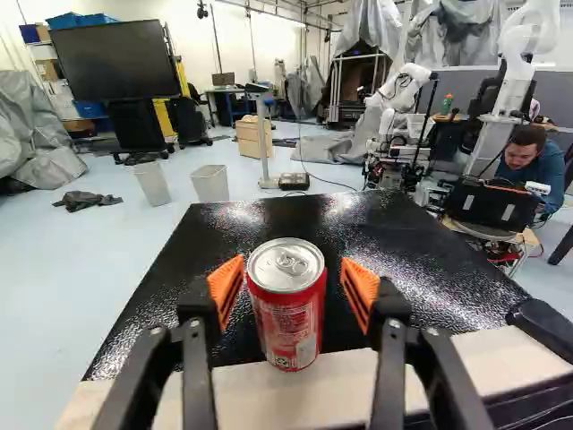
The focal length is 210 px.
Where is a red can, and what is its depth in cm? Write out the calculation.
Location: (288, 313)
Endpoints: (255, 312), (324, 296)
Size in pixels = sqrt((324 - 255)^2 + (312 - 296)^2) = 71 px
Actual size ≈ 5.0 cm
Distance from the camera = focal length * actual size / size in pixels = 210 * 5.0 / 71 = 14.8 cm
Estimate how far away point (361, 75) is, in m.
4.558
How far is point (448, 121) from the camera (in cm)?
218.9
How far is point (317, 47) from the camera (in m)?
7.800
